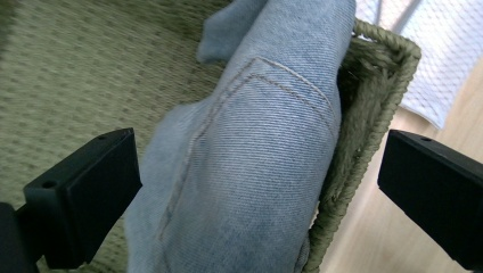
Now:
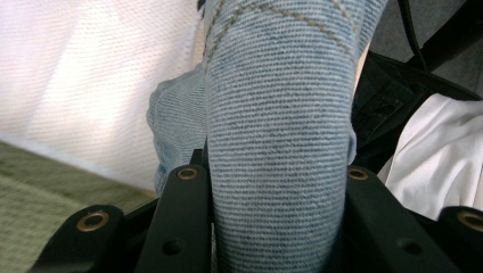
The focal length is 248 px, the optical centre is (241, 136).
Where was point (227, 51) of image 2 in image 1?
moved
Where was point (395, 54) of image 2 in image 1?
out of view
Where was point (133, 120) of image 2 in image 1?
out of view
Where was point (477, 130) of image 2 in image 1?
out of view
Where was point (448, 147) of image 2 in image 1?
out of view
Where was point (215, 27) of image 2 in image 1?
moved
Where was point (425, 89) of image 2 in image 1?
out of view
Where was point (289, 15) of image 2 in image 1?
moved
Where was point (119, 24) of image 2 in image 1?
out of view
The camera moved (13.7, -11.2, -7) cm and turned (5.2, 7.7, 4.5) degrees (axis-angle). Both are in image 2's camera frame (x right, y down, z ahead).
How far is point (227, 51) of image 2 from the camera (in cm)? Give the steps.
Same point in image 1: it moved, so can't triangulate
Depth by eye: about 6.7 cm
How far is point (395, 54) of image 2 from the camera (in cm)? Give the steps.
Same point in image 1: out of view, so can't triangulate
Depth by eye: about 105.6 cm
